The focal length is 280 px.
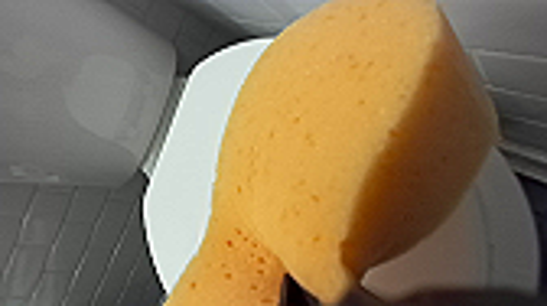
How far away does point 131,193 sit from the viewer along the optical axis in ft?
2.652

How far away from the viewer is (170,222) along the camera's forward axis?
44.5 centimetres

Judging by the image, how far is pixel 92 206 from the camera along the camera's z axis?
754 millimetres

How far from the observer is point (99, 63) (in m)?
0.430

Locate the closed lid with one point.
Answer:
[196,187]

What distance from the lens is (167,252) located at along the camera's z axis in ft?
1.375

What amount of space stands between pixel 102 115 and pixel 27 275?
0.577 meters

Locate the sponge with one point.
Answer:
[350, 154]

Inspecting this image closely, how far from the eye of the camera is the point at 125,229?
841 mm

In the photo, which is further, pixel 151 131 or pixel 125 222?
pixel 125 222

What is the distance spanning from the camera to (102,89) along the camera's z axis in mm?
439

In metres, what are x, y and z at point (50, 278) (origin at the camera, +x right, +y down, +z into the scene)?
(-0.579, 0.331, 0.760)

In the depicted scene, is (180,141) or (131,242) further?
(131,242)

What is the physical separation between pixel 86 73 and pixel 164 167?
0.605 ft

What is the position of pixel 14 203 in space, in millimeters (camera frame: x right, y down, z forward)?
(-570, 109, 641)

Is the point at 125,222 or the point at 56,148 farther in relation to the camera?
the point at 125,222

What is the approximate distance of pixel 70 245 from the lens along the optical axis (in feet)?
2.489

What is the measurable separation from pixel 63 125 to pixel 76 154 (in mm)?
49

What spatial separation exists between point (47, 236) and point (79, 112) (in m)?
0.472
